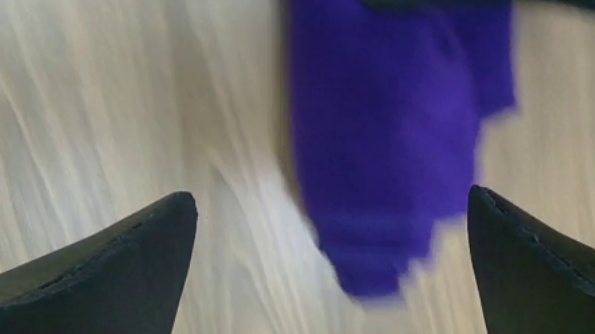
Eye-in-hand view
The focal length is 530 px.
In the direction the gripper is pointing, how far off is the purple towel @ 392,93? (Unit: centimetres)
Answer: 8.4 cm.
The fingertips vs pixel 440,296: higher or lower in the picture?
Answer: Higher.
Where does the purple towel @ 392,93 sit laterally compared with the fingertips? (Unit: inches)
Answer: Right by 1.0 in.
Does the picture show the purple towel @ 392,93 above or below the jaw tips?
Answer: Above.
